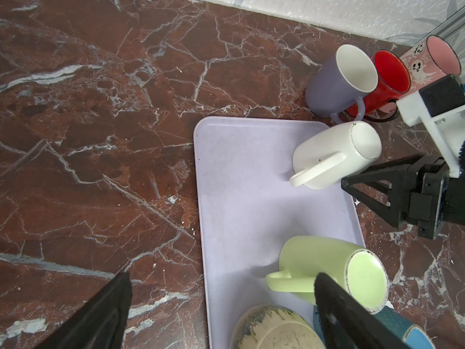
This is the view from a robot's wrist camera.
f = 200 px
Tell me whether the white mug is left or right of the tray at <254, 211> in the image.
right
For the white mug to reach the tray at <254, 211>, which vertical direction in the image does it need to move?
down
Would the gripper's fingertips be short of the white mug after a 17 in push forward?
no
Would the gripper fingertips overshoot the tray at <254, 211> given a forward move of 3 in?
no
